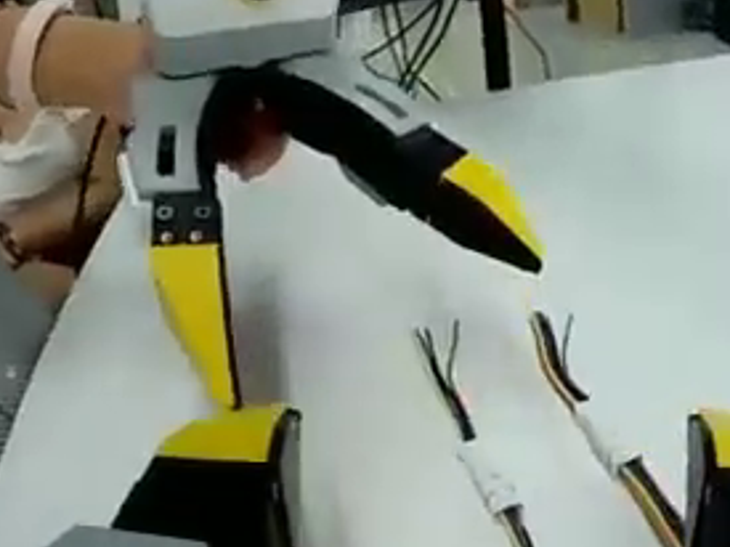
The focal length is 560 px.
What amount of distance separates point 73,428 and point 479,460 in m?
0.186

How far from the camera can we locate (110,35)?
23.1 centimetres

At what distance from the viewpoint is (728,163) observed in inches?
13.77

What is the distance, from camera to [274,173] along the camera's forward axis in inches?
18.97

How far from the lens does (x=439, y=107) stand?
583 millimetres

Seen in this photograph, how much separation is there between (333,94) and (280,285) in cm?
13.9

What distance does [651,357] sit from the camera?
214 mm

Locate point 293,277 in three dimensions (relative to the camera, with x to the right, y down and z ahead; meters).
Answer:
(-0.042, 0.003, 0.328)

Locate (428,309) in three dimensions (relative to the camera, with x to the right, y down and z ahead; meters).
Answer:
(0.031, 0.018, 0.277)

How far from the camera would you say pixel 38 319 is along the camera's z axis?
31.3cm

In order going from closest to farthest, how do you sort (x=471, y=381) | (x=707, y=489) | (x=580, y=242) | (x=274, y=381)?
(x=707, y=489), (x=471, y=381), (x=274, y=381), (x=580, y=242)

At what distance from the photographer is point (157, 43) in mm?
188

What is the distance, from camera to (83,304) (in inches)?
13.27

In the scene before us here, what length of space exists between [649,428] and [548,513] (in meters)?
0.052

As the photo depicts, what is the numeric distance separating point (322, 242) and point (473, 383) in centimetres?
16.1

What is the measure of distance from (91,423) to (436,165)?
199 millimetres

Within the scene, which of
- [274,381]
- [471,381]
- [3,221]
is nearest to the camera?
[471,381]

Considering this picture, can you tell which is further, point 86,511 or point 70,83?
point 70,83

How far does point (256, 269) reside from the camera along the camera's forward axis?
1.117 feet

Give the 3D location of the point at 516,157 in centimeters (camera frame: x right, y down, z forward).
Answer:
(11.9, -9.1, 42.7)

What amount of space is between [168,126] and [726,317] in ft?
0.827

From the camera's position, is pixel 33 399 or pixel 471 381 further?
pixel 33 399
